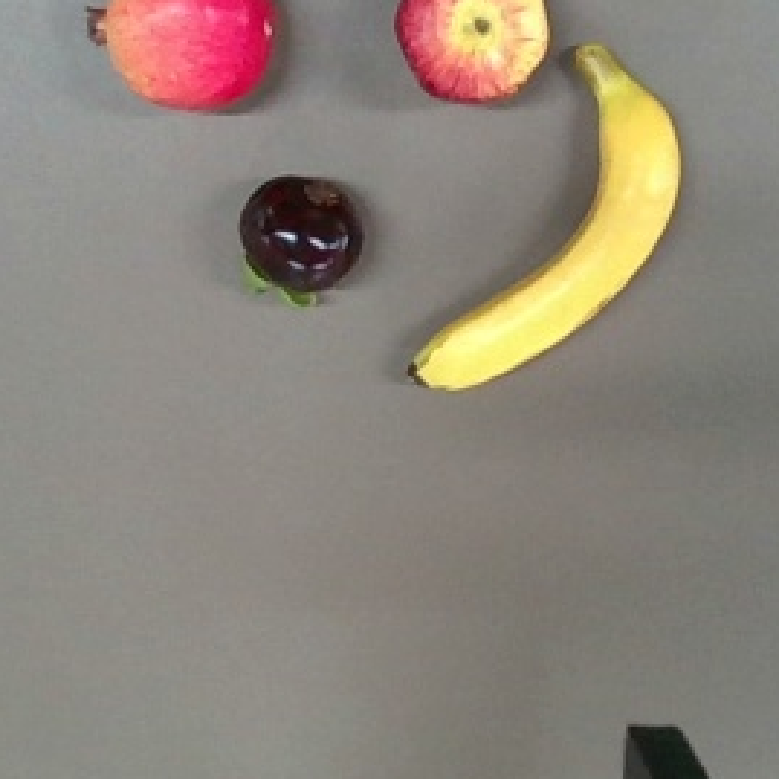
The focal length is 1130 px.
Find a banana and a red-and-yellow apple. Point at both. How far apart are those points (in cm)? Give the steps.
Banana: at (563, 296), depth ≈ 56.1 cm
Red-and-yellow apple: at (473, 30), depth ≈ 50.6 cm
Difference across the image ≈ 12.7 cm
Depth difference = 56.1 - 50.6 = 5.5 cm
Straight-line distance = √(difference across the image² + depth difference²) = √(12.7² + 5.5²) = 13.8 cm
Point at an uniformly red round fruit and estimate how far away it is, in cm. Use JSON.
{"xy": [183, 27], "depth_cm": 50.6}
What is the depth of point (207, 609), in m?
0.651
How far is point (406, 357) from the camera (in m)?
0.611
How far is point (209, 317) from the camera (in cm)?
60.8
